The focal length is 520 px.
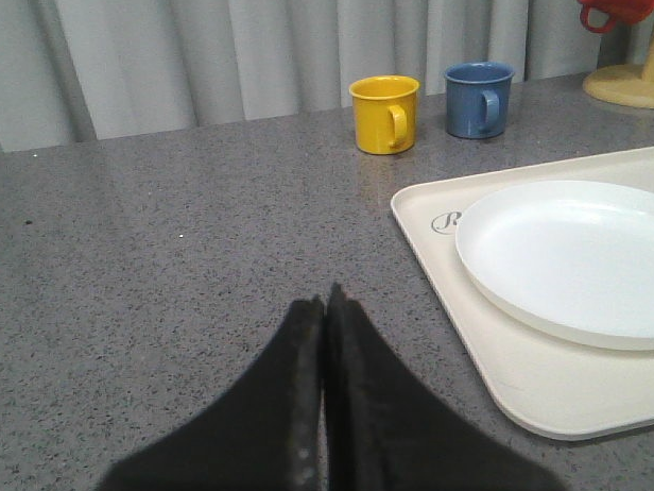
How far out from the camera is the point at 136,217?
0.513 meters

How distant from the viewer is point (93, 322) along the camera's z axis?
0.383m

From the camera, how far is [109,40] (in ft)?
2.101

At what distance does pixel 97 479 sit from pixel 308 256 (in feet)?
0.704

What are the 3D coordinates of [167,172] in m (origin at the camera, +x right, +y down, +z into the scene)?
(-0.184, -0.084, 0.598)

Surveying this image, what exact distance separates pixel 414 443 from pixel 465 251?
0.351 meters

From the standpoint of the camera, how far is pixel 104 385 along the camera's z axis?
13.04 inches

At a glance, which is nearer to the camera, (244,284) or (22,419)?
(22,419)

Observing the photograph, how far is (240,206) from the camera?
51.2 centimetres

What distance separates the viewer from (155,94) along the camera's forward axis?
68.5cm

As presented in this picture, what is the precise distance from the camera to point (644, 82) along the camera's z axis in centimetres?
68.1

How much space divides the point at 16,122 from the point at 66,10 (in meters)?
0.164

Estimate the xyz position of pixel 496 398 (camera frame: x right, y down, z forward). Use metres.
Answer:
(0.091, 0.081, 0.285)

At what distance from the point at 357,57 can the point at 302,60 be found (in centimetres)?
7.6

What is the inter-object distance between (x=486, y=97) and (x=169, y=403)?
44.2 cm

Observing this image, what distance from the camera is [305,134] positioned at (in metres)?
0.662

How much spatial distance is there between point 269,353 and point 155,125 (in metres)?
0.681

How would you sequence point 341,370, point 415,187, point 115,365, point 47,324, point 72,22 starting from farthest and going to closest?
point 72,22 → point 415,187 → point 47,324 → point 115,365 → point 341,370

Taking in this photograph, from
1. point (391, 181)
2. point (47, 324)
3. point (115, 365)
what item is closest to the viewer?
point (115, 365)

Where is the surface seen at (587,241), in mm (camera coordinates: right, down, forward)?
(204, -3, 411)

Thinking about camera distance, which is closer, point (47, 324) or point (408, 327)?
point (408, 327)

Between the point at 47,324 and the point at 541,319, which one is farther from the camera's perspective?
the point at 47,324

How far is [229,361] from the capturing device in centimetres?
33.8
